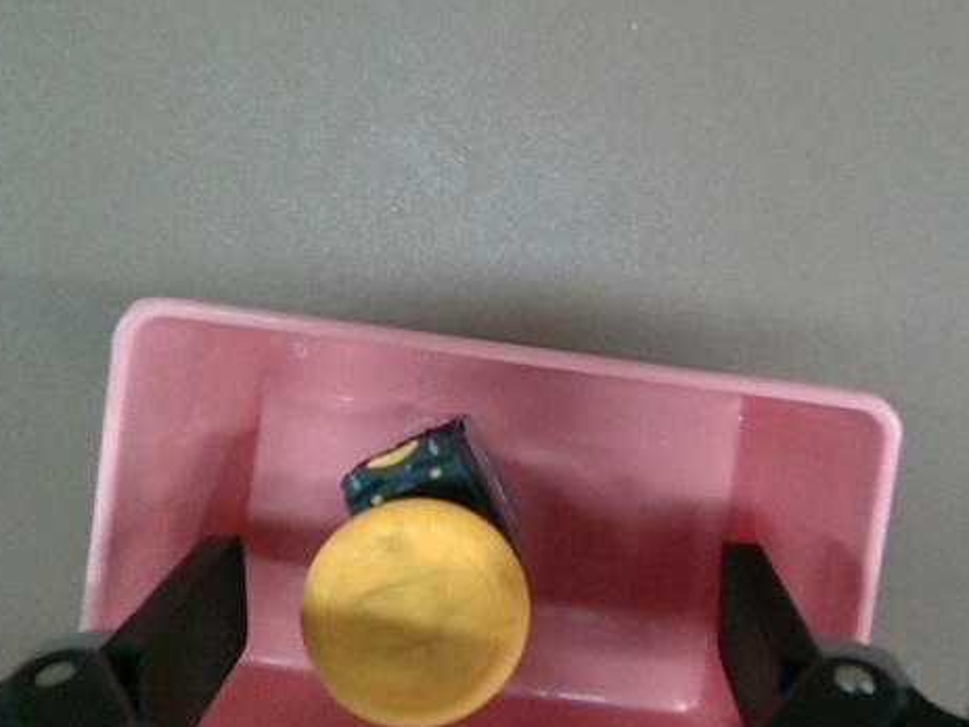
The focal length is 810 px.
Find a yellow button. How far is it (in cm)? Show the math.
Pixel: (415, 604)
Endpoints: (380, 507), (451, 722)
Apparent span = √((451 − 380)² + (722 − 507)²) = 226 px
Physical span ≈ 3.8 cm
Depth = focal length × physical span ÷ apparent span = 810 × 3.8 ÷ 226 = 13.6 cm
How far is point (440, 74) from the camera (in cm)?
21.5
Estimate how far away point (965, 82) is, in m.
0.223
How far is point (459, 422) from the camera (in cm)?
19.6
